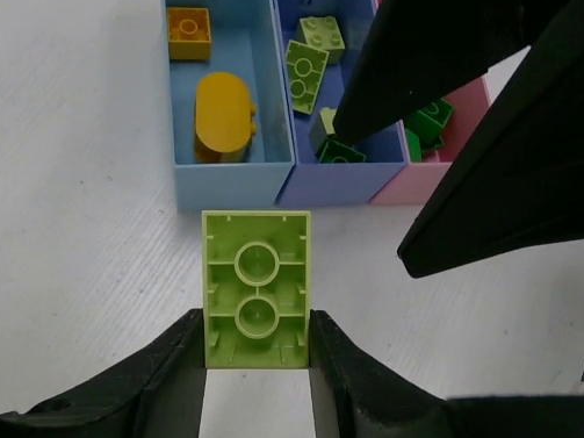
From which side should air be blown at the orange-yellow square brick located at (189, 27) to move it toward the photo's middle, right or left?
left
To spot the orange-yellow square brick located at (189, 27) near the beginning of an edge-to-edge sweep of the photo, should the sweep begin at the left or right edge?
left
